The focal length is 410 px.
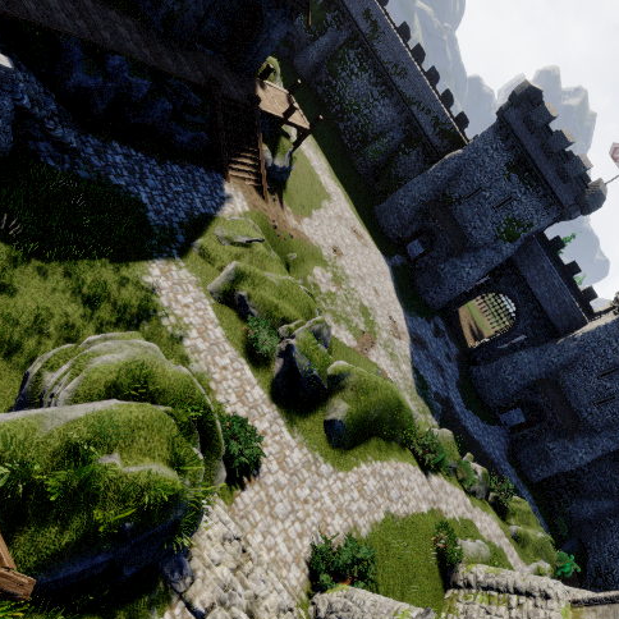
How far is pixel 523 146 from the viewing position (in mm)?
34675

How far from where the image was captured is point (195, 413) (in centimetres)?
1073

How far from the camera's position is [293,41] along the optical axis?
163 ft

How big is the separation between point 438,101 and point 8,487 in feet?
148

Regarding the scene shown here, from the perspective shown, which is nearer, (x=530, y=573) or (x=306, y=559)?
(x=306, y=559)

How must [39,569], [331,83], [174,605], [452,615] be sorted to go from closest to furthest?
[39,569], [174,605], [452,615], [331,83]

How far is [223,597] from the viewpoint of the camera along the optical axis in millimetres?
8859

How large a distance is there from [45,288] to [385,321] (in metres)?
23.3

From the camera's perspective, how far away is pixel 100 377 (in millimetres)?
9408

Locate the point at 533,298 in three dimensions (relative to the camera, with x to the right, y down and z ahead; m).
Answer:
(21.93, -1.02, 38.64)

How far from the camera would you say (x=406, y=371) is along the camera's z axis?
2973 centimetres

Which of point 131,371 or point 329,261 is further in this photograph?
point 329,261

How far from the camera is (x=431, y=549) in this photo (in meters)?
15.7

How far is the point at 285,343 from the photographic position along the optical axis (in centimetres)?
1725

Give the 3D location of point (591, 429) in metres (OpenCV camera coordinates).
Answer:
(25.51, 10.80, 34.67)

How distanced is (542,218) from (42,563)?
39418mm

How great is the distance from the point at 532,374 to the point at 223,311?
104 ft

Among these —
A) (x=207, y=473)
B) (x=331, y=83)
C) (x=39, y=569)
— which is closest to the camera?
(x=39, y=569)

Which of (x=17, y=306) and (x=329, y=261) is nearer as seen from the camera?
(x=17, y=306)

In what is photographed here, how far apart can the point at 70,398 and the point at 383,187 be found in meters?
42.2

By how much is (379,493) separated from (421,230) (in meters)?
31.0

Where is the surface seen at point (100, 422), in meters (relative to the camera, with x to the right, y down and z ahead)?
(-3.67, 2.02, 7.38)

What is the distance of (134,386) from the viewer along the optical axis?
33.0 feet
